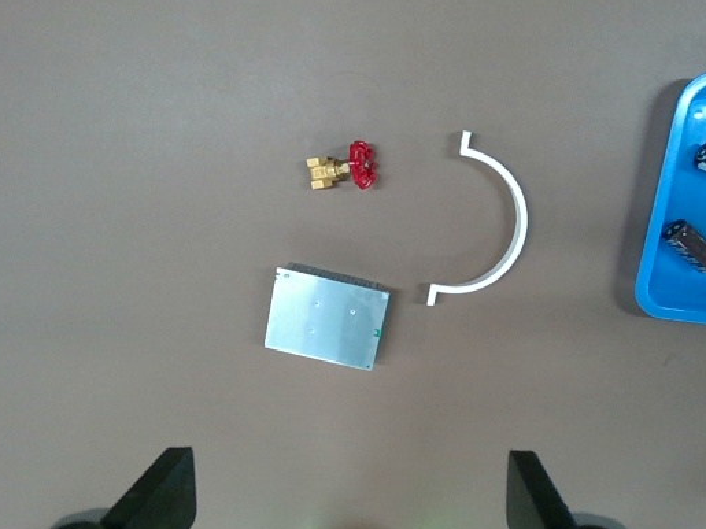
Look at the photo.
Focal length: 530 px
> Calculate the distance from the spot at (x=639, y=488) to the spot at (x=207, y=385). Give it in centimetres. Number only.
57.0
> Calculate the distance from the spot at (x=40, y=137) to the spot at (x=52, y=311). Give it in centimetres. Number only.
21.3
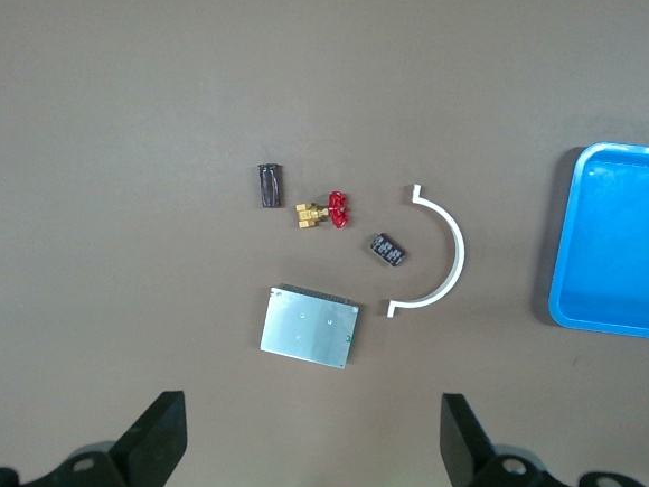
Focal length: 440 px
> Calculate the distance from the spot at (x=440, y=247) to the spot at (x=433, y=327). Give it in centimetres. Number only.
12.3
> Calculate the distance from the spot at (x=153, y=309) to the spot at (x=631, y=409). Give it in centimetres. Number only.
76.4
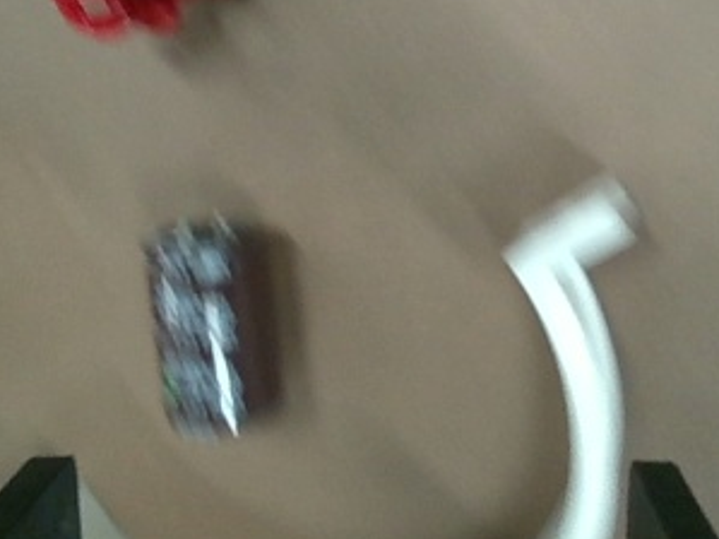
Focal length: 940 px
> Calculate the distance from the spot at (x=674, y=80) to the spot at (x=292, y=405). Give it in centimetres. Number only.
12.9
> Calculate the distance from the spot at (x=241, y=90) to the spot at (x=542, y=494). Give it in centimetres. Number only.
12.7
